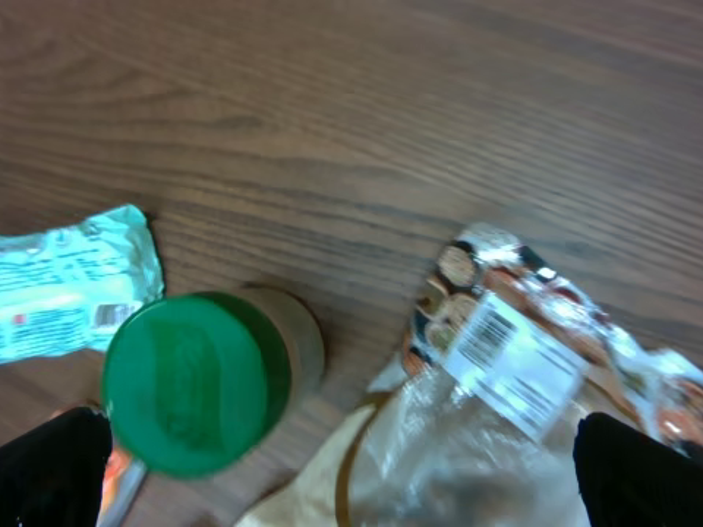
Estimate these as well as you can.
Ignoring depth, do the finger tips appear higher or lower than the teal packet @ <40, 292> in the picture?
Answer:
lower
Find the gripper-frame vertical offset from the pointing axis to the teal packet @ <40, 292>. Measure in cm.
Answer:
down: 4.6 cm
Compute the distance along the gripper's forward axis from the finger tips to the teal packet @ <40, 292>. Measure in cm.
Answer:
14.5 cm
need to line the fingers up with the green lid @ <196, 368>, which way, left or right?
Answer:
left
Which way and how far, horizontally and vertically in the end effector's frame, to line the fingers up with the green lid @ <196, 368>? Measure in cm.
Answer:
left: 5.3 cm / down: 3.1 cm
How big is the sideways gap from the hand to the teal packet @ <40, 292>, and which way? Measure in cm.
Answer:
left: 16.3 cm
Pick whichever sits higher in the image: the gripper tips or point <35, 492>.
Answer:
the gripper tips
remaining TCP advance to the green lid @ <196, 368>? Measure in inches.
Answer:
2.4 in
